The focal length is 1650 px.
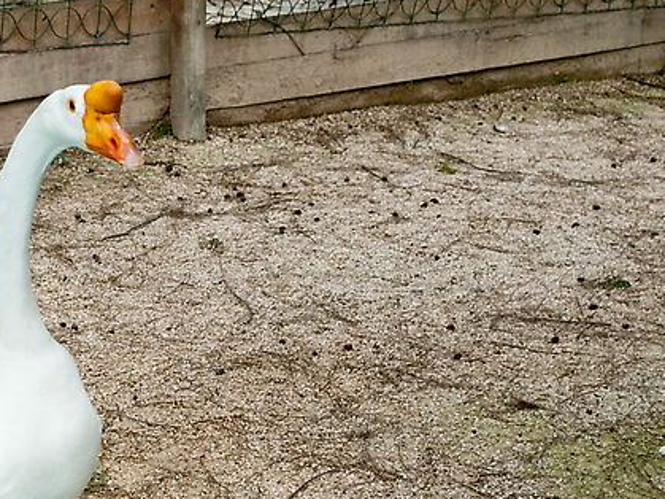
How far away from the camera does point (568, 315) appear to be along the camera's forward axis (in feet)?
19.1

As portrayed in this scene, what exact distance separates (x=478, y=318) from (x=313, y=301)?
23.1 inches

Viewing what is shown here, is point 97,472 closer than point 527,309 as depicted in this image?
Yes

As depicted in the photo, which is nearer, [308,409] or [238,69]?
[308,409]

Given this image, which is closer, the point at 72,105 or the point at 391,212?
the point at 72,105

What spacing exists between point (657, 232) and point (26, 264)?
3.78 metres

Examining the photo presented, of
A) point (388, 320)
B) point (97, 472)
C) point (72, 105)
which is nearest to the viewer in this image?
point (72, 105)

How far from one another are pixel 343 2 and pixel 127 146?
5.55 metres

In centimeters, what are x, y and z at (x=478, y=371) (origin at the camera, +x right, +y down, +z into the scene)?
(47, 39, 537)

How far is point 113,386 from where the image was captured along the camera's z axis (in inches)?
202

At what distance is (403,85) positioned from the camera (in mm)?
8092

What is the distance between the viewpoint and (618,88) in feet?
28.1

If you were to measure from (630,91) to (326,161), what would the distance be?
1.98 meters

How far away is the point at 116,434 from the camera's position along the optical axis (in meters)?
4.83

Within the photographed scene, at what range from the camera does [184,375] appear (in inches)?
207

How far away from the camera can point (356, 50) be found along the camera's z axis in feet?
25.9

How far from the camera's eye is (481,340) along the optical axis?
559cm

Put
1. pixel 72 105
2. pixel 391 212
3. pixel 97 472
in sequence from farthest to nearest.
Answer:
pixel 391 212 > pixel 97 472 > pixel 72 105

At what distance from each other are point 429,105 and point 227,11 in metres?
1.09

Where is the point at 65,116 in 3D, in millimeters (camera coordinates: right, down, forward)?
(-519, -258, 3191)

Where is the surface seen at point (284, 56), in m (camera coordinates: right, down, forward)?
(-0.22, -0.90, 7.72)

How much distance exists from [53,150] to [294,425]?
1860 mm

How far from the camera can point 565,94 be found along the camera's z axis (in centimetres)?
844
